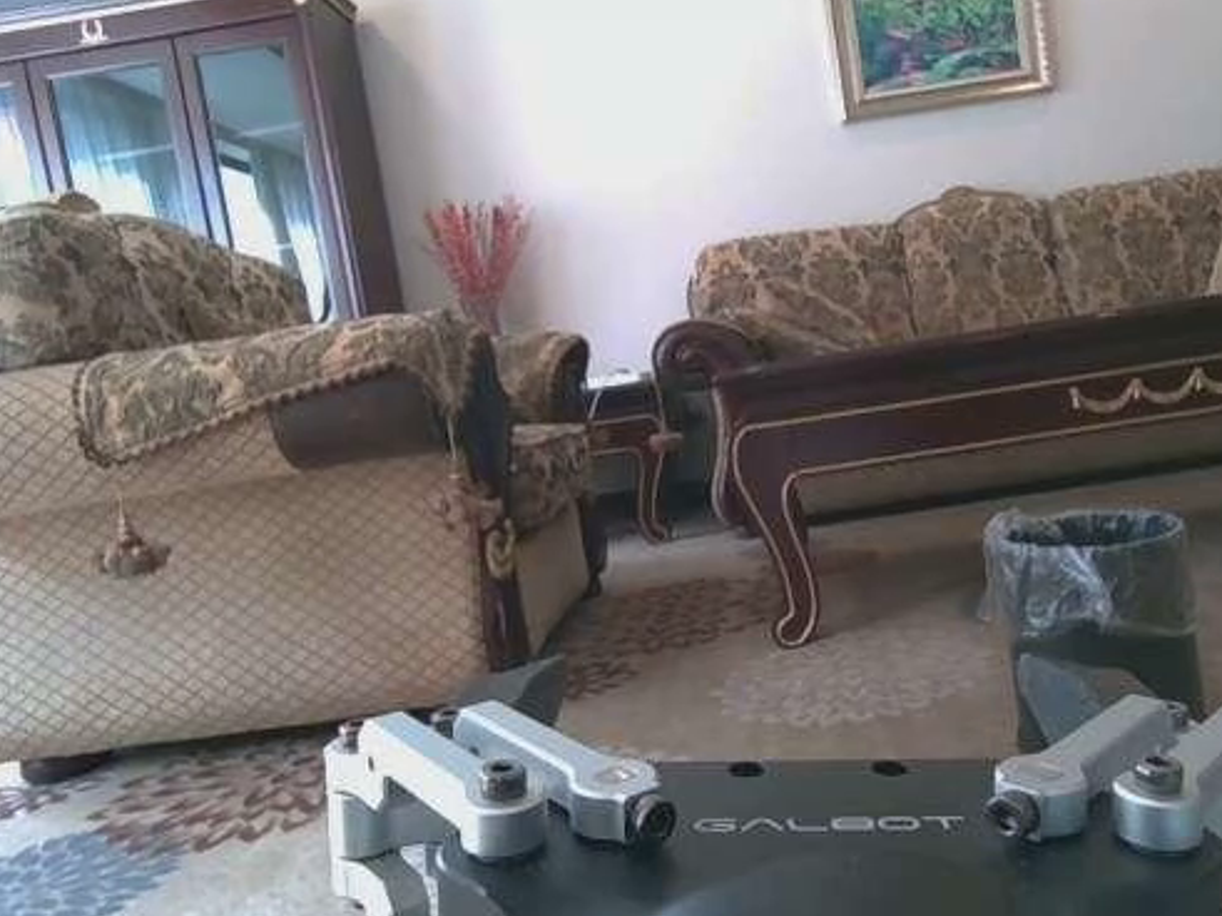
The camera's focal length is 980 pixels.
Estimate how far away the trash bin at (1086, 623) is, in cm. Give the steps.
Actual size ~ 19.9 cm
Edge pixels: (1009, 632), (1192, 611)
Size in the image = sqrt((1192 - 1009)**2 + (632 - 611)**2) = 184 px
Depth = focal length * actual size / size in the image = 980 * 19.9 / 184 = 106.0 cm
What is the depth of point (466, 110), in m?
3.713
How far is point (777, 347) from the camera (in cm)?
288.9
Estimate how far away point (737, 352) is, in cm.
281.4
